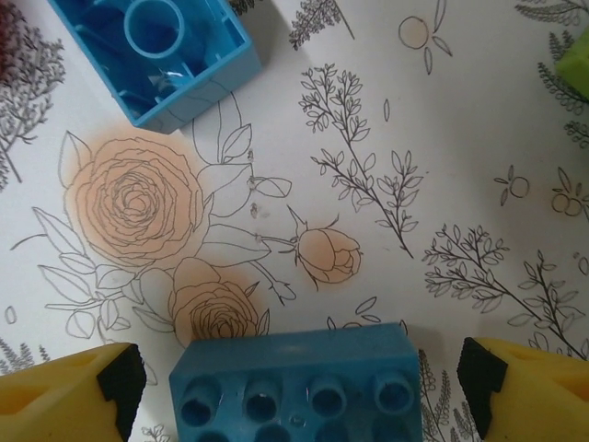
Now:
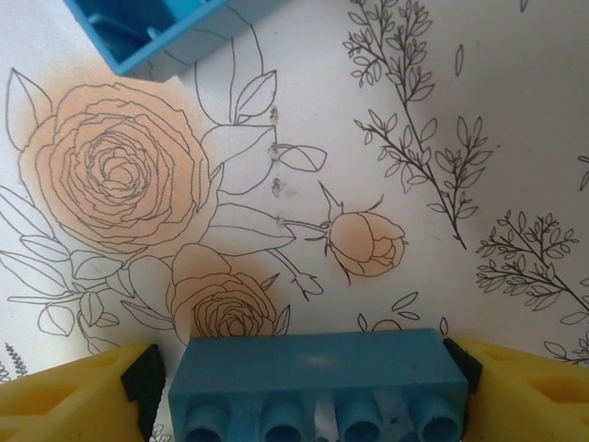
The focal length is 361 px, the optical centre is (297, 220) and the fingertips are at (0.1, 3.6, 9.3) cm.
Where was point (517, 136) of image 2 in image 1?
[441, 164]
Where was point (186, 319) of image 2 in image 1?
[184, 323]
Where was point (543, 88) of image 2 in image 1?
[455, 128]
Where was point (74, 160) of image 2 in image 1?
[103, 194]
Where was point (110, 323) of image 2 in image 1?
[123, 327]
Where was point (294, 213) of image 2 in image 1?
[268, 230]
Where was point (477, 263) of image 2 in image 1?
[424, 270]
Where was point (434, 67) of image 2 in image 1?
[368, 116]
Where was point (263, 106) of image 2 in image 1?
[242, 149]
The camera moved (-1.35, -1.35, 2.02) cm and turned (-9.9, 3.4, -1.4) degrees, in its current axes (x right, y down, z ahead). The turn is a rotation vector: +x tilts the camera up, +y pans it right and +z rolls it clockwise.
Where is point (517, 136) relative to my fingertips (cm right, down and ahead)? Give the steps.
In image 1: (441, 164)
Lens distortion: small
Without the rotation = (441, 164) rotated by (9.9, -3.4, 1.4) degrees = (424, 103)
Disparity in x = 424 - 517 = -93 px
Pixels from centre = 424 - 297 = 127 px
Depth = (focal length * move right - pixels from centre * move ahead) / disparity = (361 * (-1.35) - 127 * 2.02) / (-93) = (-487.35 - 256.54) / (-93) = -743.89 / (-93) = 8.0 cm
Right of the camera = (x - centre x) * depth / focal length = (517 - 297) * 8.0 / 361 = 4.9 cm
Down from the camera = (y - centre y) * depth / focal length = (136 - 220) * 8.0 / 361 = -1.9 cm
Offset = (right, down, depth) - fingertips = (4.9, -1.9, 8.0) - (0.1, 3.6, 9.3) = (4.8, -5.5, -1.3) cm
Would closing now pinch that exact spot? no
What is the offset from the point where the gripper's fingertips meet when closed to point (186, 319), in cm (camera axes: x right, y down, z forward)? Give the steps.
In image 1: (184, 323)
Lens distortion: small
Without the rotation = (184, 323) rotated by (9.9, -3.4, 1.4) degrees = (162, 257)
Disparity in y = 257 - 319 = -62 px
Pixels from centre = 257 - 220 = 37 px
Depth = (focal length * move down - pixels from centre * move ahead) / disparity = (361 * (-1.35) - 37 * 2.02) / (-62) = (-487.35 - 74.74) / (-62) = -562.09 / (-62) = 9.1 cm
Right of the camera = (x - centre x) * depth / focal length = (186 - 297) * 9.1 / 361 = -2.8 cm
Down from the camera = (y - centre y) * depth / focal length = (319 - 220) * 9.1 / 361 = 2.5 cm
Offset = (right, down, depth) - fingertips = (-2.8, 2.5, 9.1) - (0.1, 3.6, 9.3) = (-2.9, -1.1, -0.2) cm
Would closing now pinch that exact spot? maybe
